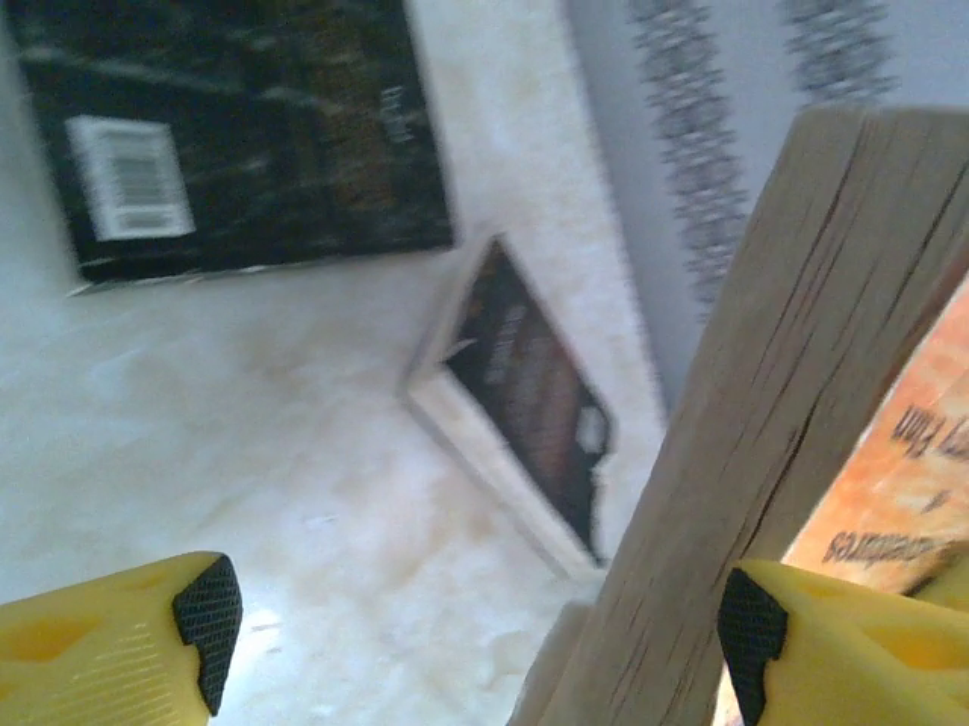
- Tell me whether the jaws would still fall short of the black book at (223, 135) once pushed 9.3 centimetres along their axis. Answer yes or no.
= yes
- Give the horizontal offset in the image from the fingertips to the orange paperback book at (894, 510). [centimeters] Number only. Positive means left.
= -7.7
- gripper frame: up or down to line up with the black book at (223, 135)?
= up
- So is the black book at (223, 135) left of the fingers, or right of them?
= left
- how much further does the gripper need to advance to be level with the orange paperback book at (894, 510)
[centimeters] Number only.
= 1.8
